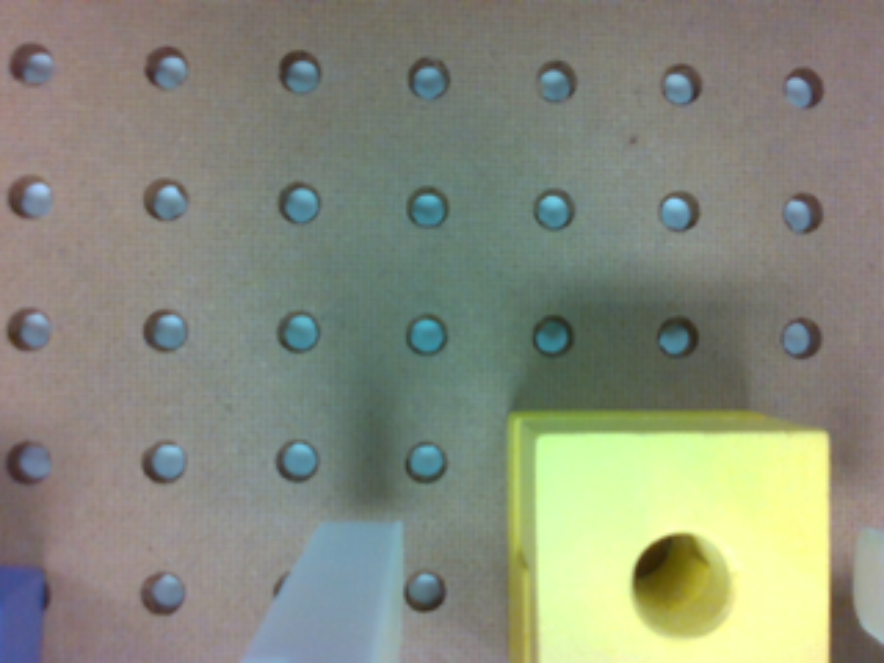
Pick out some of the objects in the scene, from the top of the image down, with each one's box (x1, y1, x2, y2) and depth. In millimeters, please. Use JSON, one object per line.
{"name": "yellow block", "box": [508, 412, 829, 663], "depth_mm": 135}
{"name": "blue block", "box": [0, 566, 47, 663], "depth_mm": 150}

